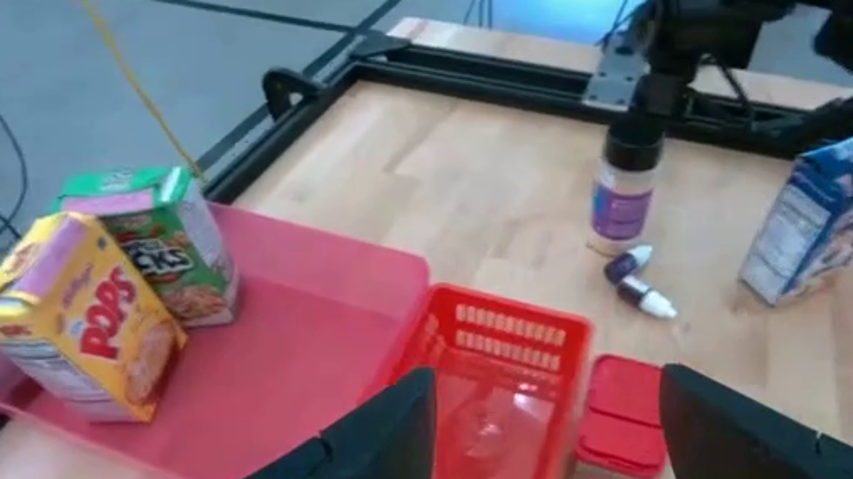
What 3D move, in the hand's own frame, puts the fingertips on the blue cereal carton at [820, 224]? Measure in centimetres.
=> right: 20.8 cm / down: 2.7 cm / forward: 26.0 cm
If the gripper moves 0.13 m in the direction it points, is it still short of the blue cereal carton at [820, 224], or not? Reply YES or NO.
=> YES
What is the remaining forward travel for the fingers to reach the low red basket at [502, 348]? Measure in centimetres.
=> 25.2 cm
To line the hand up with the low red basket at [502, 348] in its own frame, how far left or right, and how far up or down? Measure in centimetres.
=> left: 0.5 cm / down: 11.6 cm
